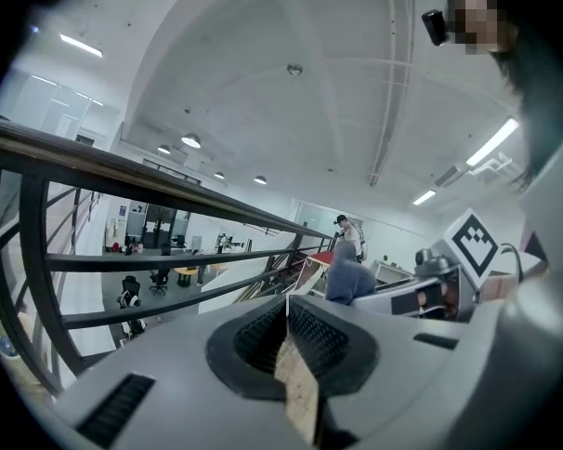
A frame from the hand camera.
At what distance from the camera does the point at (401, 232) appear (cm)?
442.6

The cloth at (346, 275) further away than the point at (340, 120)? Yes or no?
no

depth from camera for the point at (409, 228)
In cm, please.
432.9

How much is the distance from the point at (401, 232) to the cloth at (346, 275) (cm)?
629.5

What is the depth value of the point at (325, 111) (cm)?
247.0

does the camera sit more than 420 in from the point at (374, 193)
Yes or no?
no

